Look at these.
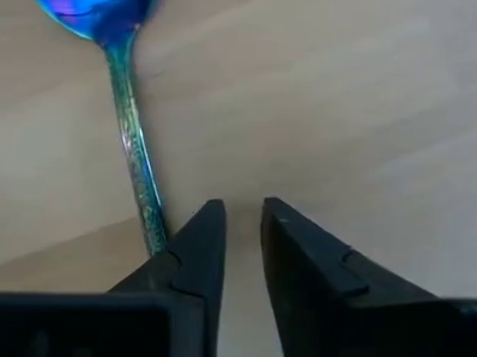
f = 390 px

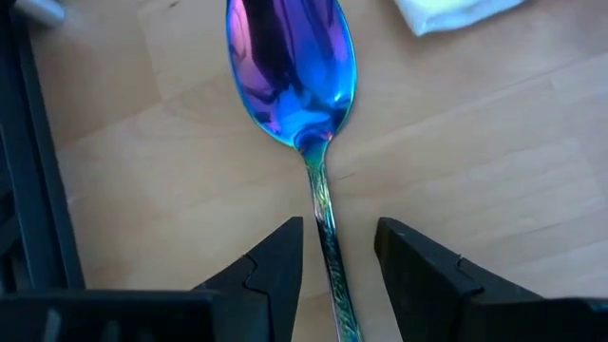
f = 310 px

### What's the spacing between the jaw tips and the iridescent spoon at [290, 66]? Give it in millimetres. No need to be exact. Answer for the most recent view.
It's 58 mm.

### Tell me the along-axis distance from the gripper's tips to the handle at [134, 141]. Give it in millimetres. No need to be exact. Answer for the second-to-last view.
The handle at [134, 141] is 11 mm ahead.

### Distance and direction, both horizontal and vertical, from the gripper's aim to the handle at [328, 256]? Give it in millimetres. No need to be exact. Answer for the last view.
Correction is 3 mm to the left and 6 mm down.

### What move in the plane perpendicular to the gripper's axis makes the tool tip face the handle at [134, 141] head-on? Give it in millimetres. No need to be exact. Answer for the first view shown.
Move 29 mm to the left and 17 mm up to align with the handle at [134, 141].

